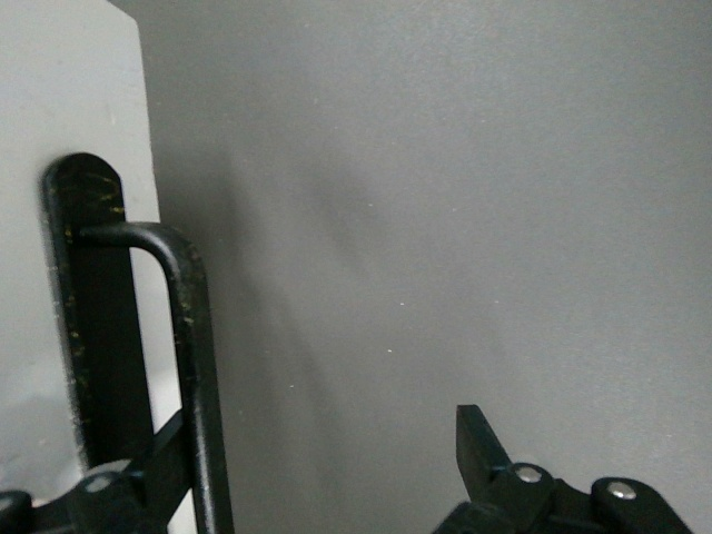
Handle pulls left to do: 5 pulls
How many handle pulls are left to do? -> There are 5 pulls left to do.
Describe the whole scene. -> A black bar handle with a worn finish is fixed to a pale panel on the left. Behind it is a plain grey surface with small light specks and a soft shadow. Two black gripper fingers reach in from the bottom, one on the left by the handle and one on the right.
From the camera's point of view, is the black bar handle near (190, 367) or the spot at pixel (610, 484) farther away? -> The black bar handle near (190, 367)
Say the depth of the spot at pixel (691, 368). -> 25.4 cm
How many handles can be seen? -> One handle
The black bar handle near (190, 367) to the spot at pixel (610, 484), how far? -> 11.1 cm
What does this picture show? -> It shows a black gripper close to a black handle mounted on a pale panel, with a plain grey surface beside it.
